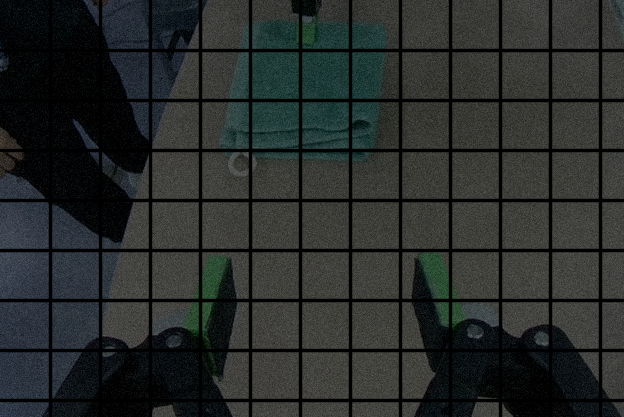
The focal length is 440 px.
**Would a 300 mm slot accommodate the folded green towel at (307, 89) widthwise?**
Yep

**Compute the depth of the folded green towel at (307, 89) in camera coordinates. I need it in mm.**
Roughly 477 mm

